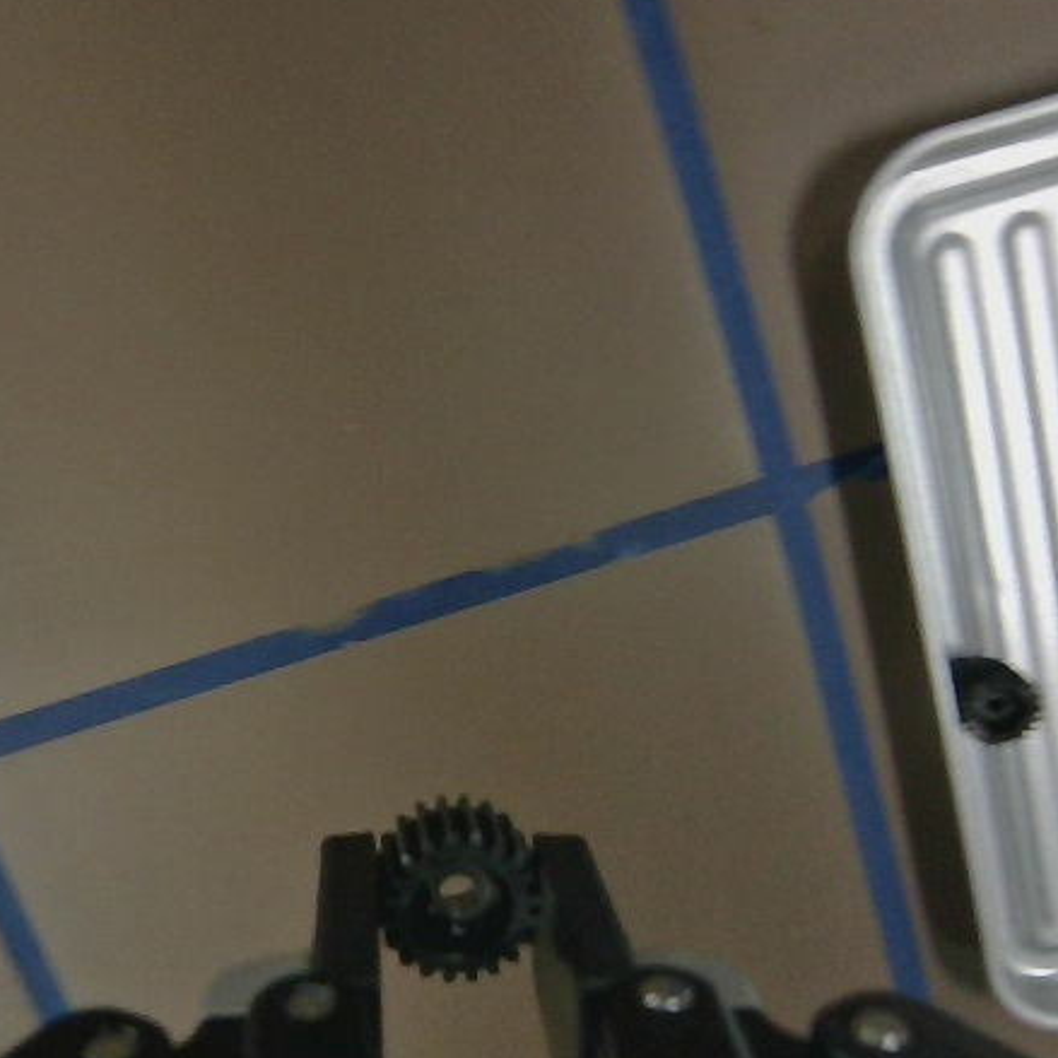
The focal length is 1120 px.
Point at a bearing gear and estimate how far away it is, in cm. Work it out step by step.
Position in the image: (459, 871)
Edge pixels: (455, 802), (467, 980)
Size in pixels = sqrt((467 - 455)^2 + (980 - 802)^2) = 178 px
Real size: about 2.4 cm
Depth = focal length * real size / size in pixels = 1120 * 2.4 / 178 = 15.1 cm
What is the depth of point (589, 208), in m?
0.277
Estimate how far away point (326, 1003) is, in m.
0.113
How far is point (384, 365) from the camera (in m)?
0.284
